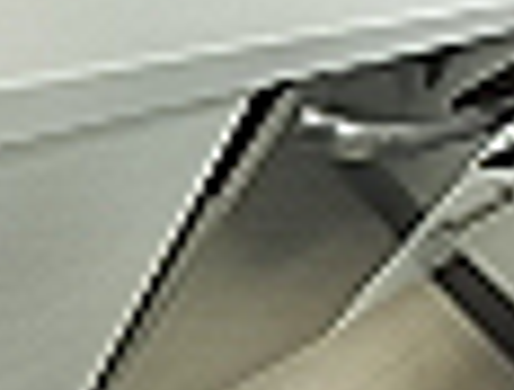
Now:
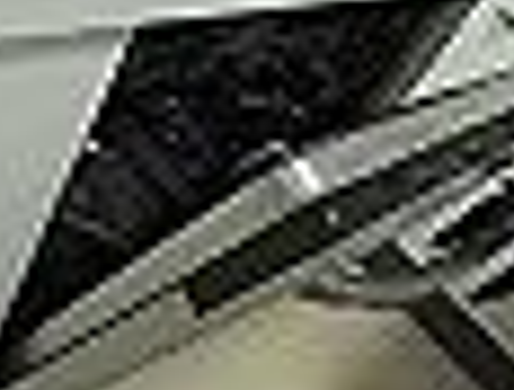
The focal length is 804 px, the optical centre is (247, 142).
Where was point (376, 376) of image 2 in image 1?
out of view
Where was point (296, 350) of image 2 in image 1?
[374, 368]
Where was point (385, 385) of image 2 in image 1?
out of view
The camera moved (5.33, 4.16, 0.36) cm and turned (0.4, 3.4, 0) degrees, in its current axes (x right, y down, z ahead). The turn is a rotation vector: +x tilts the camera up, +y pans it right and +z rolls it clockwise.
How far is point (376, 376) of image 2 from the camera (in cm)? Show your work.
In image 1: out of view, so can't triangulate
Estimated depth ~ 164.8 cm
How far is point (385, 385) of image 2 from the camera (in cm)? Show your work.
In image 1: out of view, so can't triangulate
Estimated depth ~ 163.9 cm
